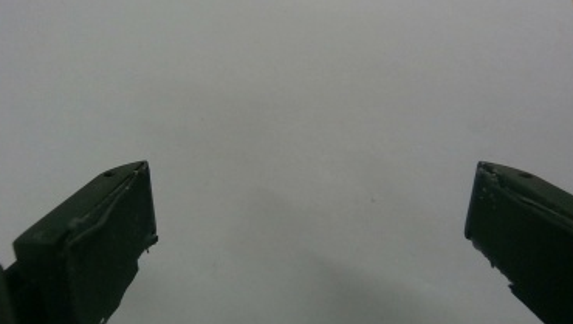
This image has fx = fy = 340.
1. Camera-to-spot at (496, 61) range (inches)?
around 8 in
2. What distance is the spot at (343, 8) from the camera at (inches)?
around 9 in
3. Check whether the spot at (118, 98) lies at a greater depth than the spot at (505, 303). Answer yes or no.
yes
4. Find the depth of the spot at (381, 140). Use inches.
around 7 in
5. camera to the spot at (220, 214) distance pls
Use inches.
around 6 in
6. depth of the spot at (449, 236)
Use inches.
around 6 in
7. How far apart, point to point, are the spot at (220, 214) and the spot at (505, 303) (inches)?
around 5 in
